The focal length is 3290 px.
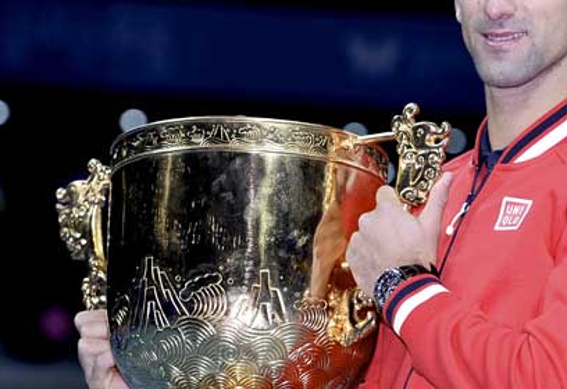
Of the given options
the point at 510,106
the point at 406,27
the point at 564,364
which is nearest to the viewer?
the point at 564,364

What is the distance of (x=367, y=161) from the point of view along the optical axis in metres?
5.38

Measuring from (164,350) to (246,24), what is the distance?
47.4 ft

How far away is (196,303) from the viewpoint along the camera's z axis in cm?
500

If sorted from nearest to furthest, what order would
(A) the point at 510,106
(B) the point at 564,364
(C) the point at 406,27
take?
(B) the point at 564,364, (A) the point at 510,106, (C) the point at 406,27

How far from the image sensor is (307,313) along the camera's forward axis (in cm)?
505

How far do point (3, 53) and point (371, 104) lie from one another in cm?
232

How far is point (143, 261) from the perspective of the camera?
5.16 m

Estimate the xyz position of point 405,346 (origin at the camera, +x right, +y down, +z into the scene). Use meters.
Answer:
(0.19, 0.23, 5.06)

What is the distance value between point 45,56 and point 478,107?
252 cm

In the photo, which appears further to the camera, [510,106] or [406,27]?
[406,27]

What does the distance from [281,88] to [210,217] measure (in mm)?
14335

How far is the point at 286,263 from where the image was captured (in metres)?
5.07

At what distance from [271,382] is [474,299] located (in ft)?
1.22

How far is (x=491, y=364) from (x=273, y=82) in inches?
588

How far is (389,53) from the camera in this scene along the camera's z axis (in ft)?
64.1

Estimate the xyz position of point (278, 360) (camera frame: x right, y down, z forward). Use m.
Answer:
(-0.01, 0.26, 5.05)

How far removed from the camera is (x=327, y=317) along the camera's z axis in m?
5.11

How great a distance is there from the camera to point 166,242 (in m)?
5.12

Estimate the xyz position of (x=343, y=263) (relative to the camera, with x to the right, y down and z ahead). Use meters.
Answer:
(0.10, 0.11, 5.18)

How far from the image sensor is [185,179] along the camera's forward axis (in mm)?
5157

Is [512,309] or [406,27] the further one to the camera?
[406,27]

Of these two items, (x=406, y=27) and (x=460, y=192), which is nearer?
(x=460, y=192)
